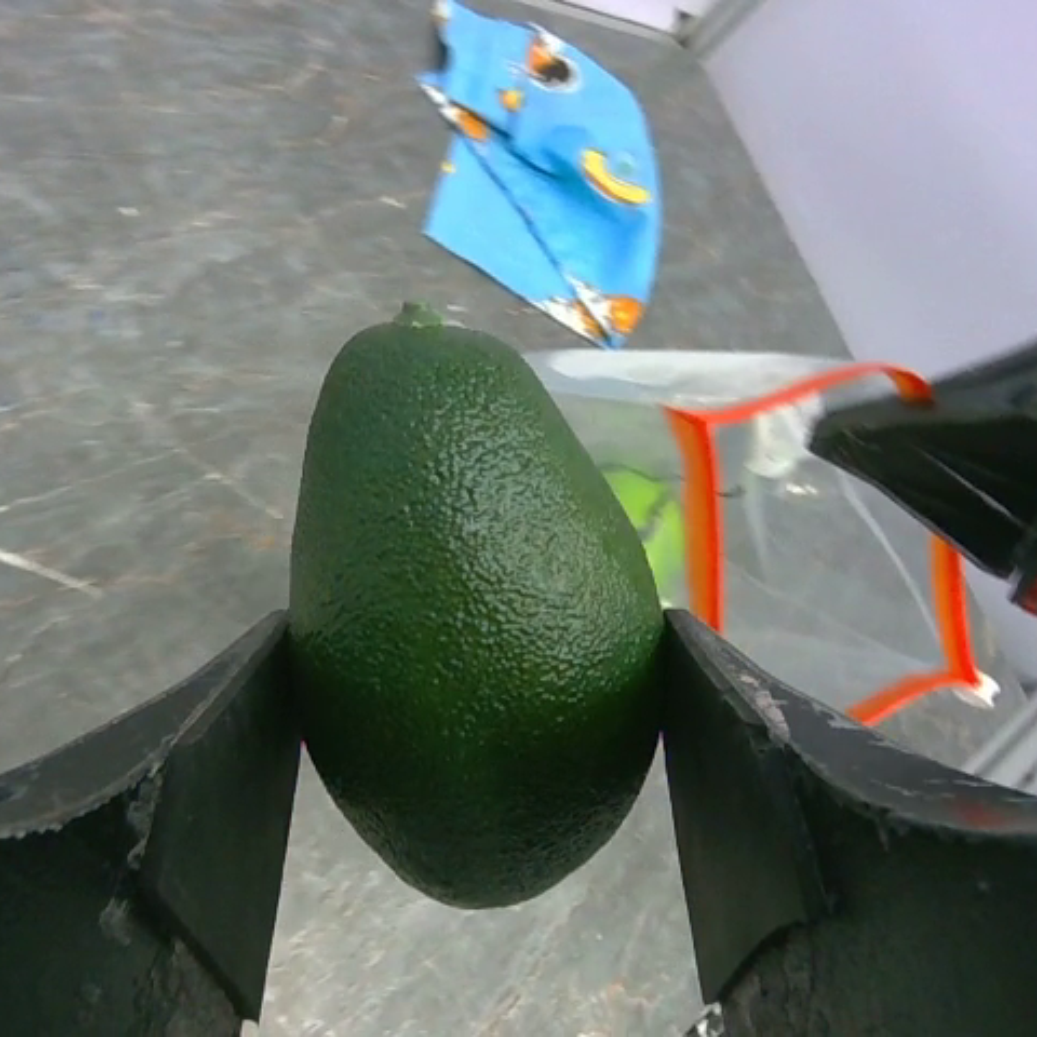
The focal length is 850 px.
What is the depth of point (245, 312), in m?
0.43
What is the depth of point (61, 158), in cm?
40.1
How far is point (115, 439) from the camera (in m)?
0.37
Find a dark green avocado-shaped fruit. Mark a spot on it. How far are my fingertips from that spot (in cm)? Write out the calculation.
Where the fingertips would meet: at (481, 626), depth ≈ 14.9 cm
Dark green avocado-shaped fruit: at (478, 621), depth ≈ 11.2 cm
Ahead = object depth − fingertip depth = 11.2 − 14.9 = -3.7 cm
Right of the fingertips ≈ 0.0 cm
Down from the fingertips ≈ -0.5 cm
Total distance = √(ahead² + right² + down²) = √((-3.7)² + 0.0² + (-0.5)²) = 3.7 cm
